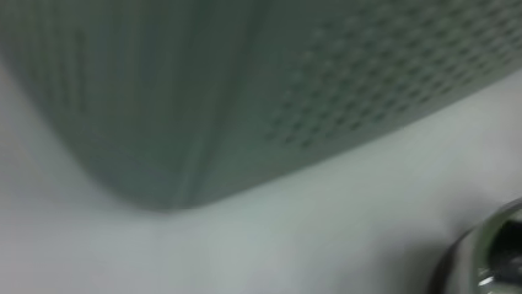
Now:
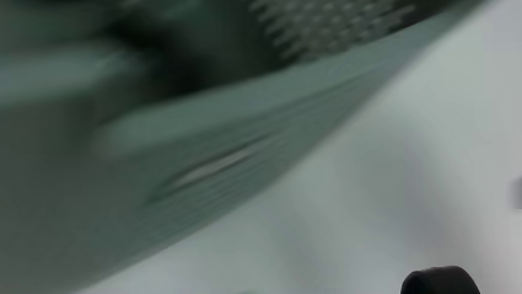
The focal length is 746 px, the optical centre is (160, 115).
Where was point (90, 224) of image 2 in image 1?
[429, 41]
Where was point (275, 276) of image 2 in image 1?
out of view
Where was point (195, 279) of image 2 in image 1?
out of view
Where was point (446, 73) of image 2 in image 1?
out of view
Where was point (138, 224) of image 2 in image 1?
[476, 43]
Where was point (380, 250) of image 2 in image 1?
out of view
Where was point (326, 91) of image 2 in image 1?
out of view
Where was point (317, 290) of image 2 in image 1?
out of view
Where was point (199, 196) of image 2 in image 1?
out of view
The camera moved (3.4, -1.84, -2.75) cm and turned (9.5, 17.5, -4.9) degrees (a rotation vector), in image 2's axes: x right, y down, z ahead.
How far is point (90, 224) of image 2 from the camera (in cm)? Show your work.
Same point in image 1: (429, 41)
Lens distortion: small
Corrected for the turn = (429, 41) rotated by (-9.5, -17.5, 4.9) degrees = (190, 179)
Disparity in x = 190 − 90 = 100 px
Pixels from centre = 190 − 160 = 30 px
Depth = (focal length × move right − pixels from centre × move ahead) / disparity = (746 × 3.4 − 30 × (-2.75)) / 100 = (2536.4 − (-82.5)) / 100 = 2618.9 / 100 = 26.2 cm
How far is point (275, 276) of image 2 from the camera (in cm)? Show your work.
Same point in image 1: out of view, so can't triangulate
Depth ≈ 40.8 cm
